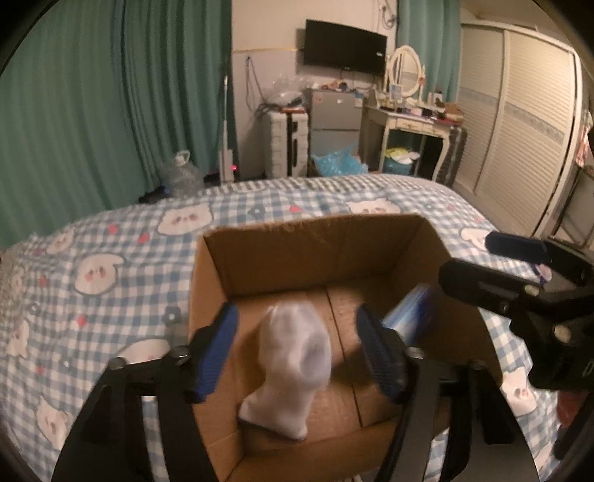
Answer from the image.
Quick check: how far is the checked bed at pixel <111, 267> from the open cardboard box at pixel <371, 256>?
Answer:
~36.6 cm
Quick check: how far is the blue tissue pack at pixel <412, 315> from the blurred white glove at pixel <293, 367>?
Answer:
~11.2 cm
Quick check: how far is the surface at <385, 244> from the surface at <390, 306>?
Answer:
~8.0 cm
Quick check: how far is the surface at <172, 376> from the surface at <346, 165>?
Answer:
~143.2 cm
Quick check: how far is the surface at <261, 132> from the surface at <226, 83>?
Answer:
~53.3 cm
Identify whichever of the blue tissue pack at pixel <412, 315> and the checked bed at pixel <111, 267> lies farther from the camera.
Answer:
The checked bed
